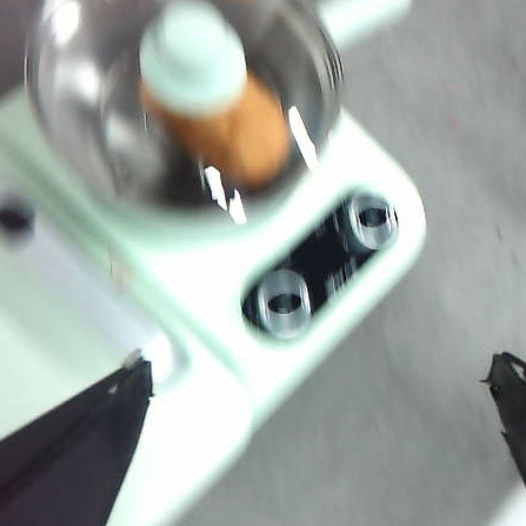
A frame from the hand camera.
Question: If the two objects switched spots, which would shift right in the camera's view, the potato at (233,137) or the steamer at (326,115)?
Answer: the potato

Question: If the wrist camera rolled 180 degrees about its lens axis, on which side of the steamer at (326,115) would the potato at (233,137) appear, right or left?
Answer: right

